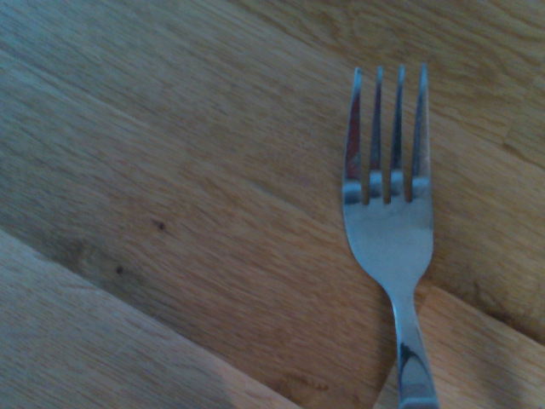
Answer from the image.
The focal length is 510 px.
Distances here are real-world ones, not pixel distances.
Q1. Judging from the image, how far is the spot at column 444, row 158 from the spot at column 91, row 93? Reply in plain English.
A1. The direct distance between the spot at column 444, row 158 and the spot at column 91, row 93 works out to 12.0cm.

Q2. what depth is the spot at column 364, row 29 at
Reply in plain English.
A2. Relative to the camera, the spot at column 364, row 29 sits at a depth of 18.3cm.

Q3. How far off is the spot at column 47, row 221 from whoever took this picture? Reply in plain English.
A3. The camera sees the spot at column 47, row 221 at a depth of 16.6cm.

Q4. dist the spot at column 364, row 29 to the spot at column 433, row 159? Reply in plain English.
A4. The 3D distance between the spot at column 364, row 29 and the spot at column 433, row 159 comes to 5.2cm.

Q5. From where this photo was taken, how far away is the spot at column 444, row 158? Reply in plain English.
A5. The spot at column 444, row 158 appears at a camera distance of 17.4cm.

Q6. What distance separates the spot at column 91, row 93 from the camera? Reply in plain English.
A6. The spot at column 91, row 93 has a depth from the camera of 17.5cm.

